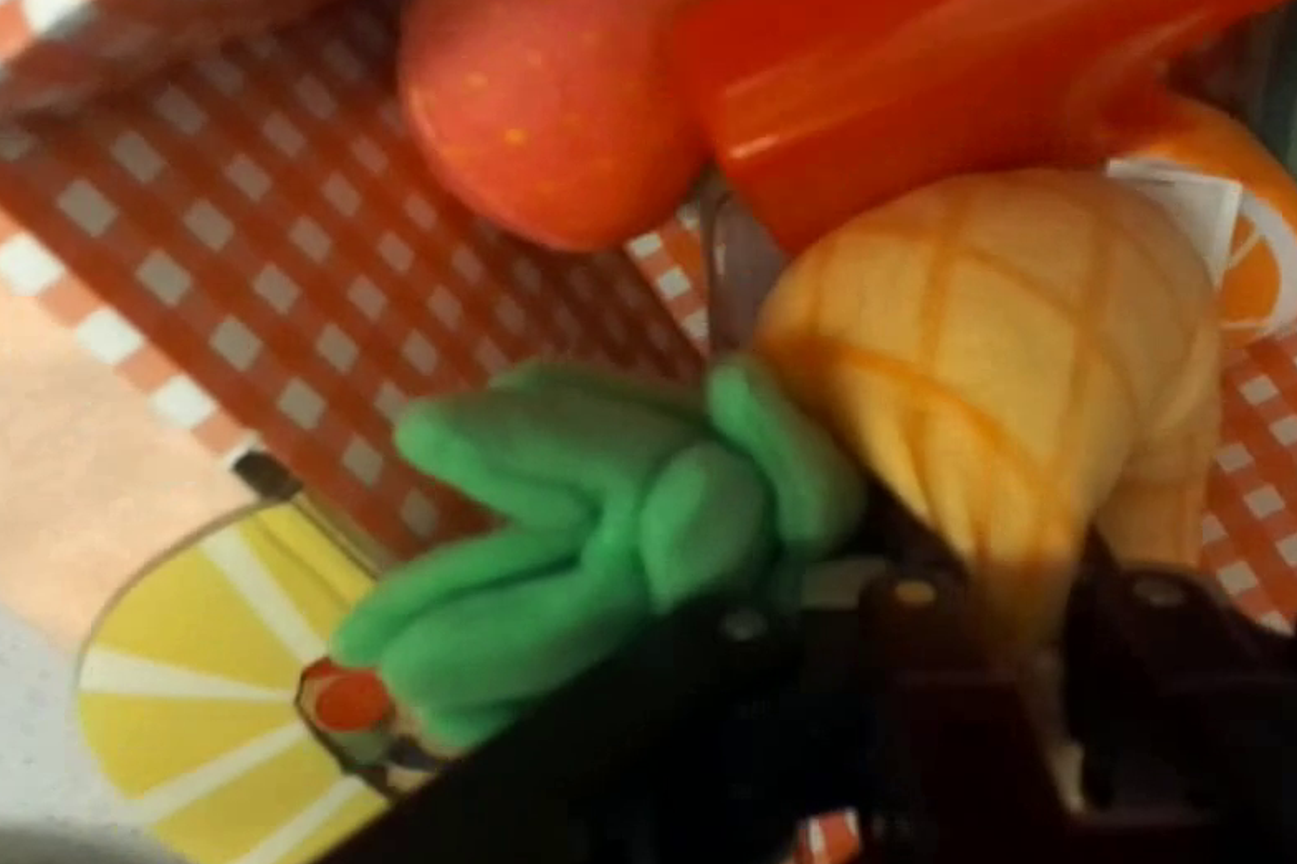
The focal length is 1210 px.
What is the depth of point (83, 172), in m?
0.130
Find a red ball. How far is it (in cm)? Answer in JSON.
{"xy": [561, 68], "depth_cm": 16.2}
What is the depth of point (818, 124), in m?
0.157
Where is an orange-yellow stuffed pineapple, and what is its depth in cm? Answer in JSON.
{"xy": [1023, 338], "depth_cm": 13.6}
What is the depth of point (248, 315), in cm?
14.1
